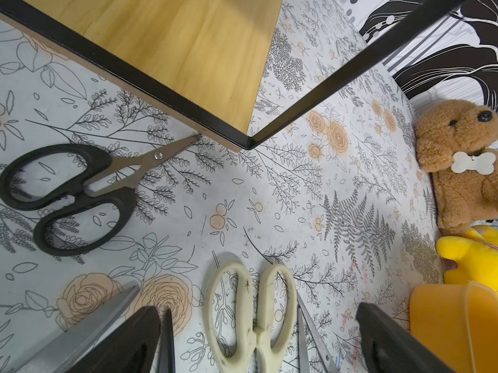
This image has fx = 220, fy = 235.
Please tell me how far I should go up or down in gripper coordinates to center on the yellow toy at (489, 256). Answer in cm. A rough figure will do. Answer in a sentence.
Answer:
For the arm to point straight at the yellow toy at (489, 256), its up/down shift in the tool frame is 15 cm down.
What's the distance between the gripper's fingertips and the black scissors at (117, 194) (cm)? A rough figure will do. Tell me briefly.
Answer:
Close to 10 cm.
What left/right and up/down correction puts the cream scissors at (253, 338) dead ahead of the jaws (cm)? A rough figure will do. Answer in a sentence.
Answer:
I'd say 0 cm to the left and 7 cm down.
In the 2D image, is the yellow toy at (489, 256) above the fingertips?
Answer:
Yes.
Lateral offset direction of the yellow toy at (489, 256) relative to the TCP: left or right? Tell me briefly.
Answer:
Easy: right.
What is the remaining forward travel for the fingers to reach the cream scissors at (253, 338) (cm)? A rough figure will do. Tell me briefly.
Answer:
3 cm.
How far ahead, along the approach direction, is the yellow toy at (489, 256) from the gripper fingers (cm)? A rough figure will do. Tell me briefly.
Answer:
19 cm from the fingertips.
